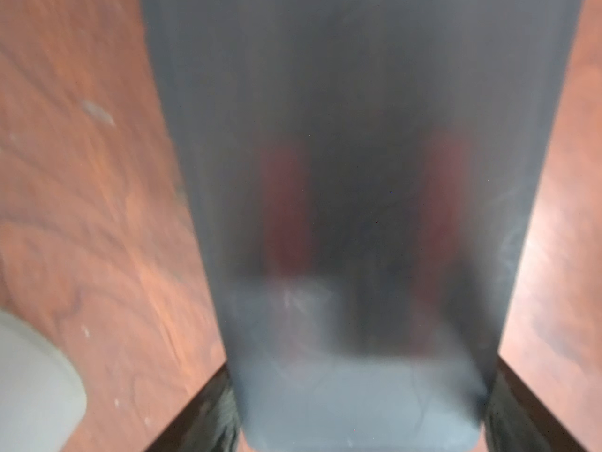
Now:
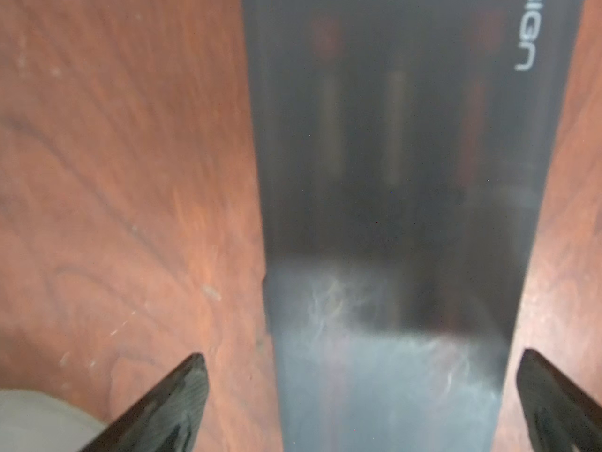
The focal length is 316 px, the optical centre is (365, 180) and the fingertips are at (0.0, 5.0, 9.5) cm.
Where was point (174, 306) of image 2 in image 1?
[51, 136]
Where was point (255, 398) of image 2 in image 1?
[188, 266]
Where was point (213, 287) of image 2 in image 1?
[97, 102]
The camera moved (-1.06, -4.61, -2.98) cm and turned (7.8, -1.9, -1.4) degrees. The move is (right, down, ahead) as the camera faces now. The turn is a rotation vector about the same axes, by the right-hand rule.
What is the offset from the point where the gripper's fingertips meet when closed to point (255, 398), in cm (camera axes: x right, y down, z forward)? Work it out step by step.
Match in image 1: (188, 266)
Lens distortion: small, but non-square pixels can throw off triangulation
Depth ≈ 13.4 cm
Right of the camera ≈ -4.7 cm
Down from the camera ≈ 8.6 cm
Offset = (right, down, depth) - fingertips = (-4.7, 8.6, 13.4) - (0.0, 5.0, 9.5) = (-4.7, 3.6, 3.9) cm
Between the fingers? no
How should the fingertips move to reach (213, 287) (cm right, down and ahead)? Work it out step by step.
Match in image 1: (97, 102)
Lens distortion: small
Corrected for the turn = (97, 102) rotated by (-7.8, 1.9, 1.4) degrees = (122, 142)
Parallax in y = 142 - 287 = -145 px
Pixels from centre = 142 - 180 = -38 px
Depth = (focal length * move down - pixels from centre * move ahead) / parallax = (316 * (-4.61) - (-38) * (-2.98)) / (-145) = (-1456.76 - 113.24) / (-145) = -1570 / (-145) = 10.8 cm
Right of the camera ≈ -5.2 cm
Down from the camera ≈ 3.4 cm
Offset = (right, down, depth) - fingertips = (-5.2, 3.4, 10.8) - (0.0, 5.0, 9.5) = (-5.2, -1.6, 1.3) cm
Between the fingers? no
